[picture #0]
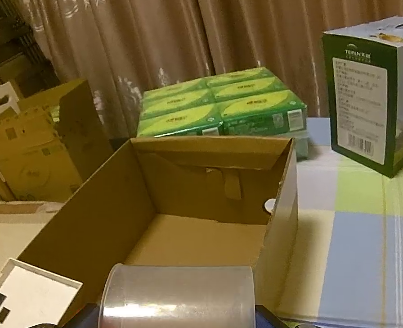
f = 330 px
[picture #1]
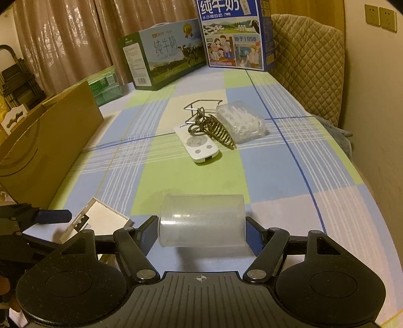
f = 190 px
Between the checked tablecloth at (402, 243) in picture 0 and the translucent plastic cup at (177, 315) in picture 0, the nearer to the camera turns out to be the translucent plastic cup.
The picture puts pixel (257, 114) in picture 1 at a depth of 294 mm.
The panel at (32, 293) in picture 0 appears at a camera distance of 202 mm.
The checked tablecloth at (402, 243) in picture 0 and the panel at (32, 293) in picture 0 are 399 mm apart.
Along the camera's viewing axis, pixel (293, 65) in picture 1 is 566 mm out.
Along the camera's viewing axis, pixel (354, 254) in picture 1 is 134 mm out.
